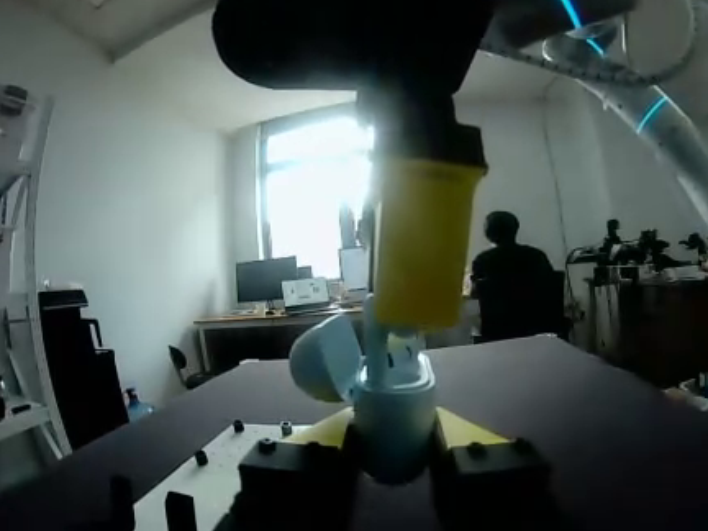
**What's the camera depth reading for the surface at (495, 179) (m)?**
2.64

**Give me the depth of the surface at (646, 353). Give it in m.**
1.30

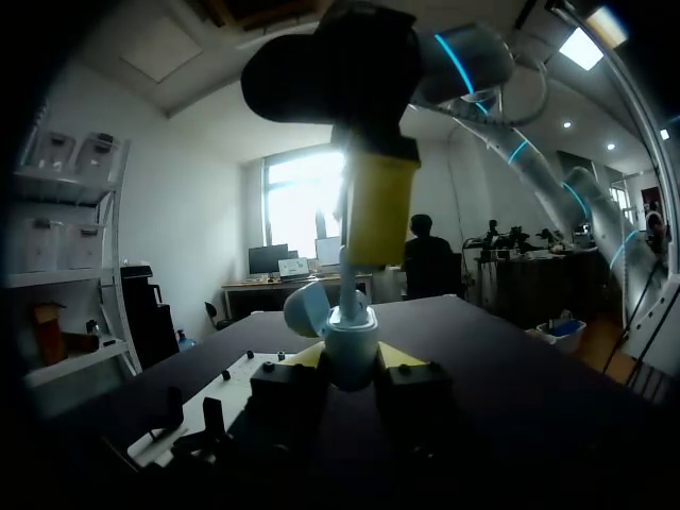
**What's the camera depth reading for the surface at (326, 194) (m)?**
2.89

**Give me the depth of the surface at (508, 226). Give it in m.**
2.20

